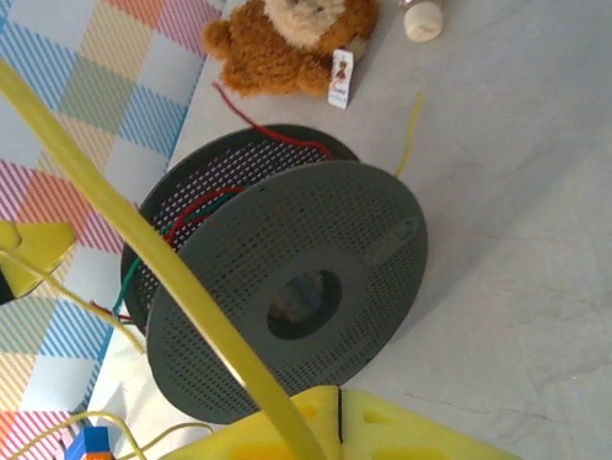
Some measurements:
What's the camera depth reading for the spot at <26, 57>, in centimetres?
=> 66.3
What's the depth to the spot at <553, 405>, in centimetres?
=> 27.9
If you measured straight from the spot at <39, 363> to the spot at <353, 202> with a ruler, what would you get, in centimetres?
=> 67.6
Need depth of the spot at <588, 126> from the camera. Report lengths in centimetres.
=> 30.8
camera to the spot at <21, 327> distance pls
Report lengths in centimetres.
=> 71.5
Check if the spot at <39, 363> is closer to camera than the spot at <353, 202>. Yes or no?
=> No
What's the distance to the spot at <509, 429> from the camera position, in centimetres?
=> 29.4
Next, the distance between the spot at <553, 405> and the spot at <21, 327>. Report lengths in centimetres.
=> 70.9
